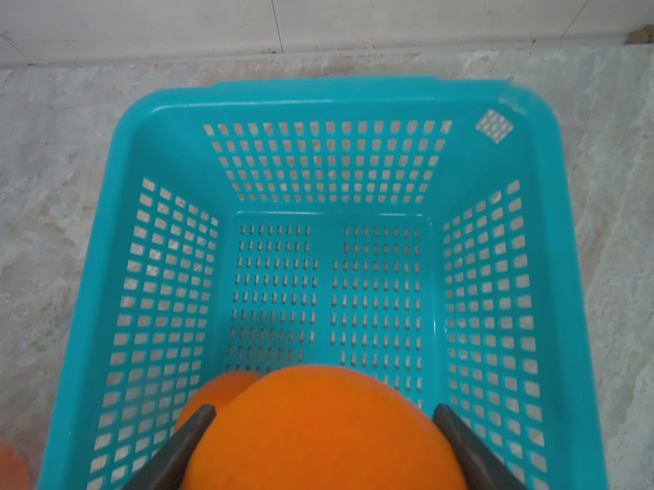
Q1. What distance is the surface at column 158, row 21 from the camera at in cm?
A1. 29.1 cm.

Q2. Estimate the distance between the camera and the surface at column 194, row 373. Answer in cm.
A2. 22.3 cm.

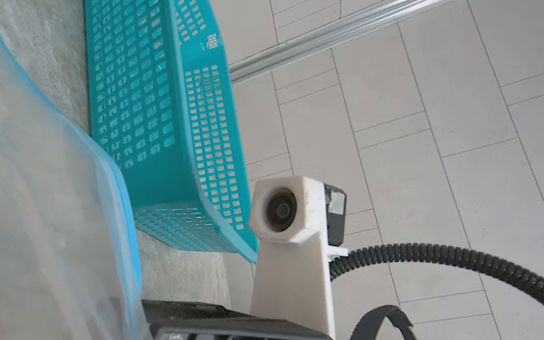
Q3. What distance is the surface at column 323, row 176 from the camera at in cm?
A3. 80.0 cm.

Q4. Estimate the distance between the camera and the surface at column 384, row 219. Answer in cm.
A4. 75.3 cm.

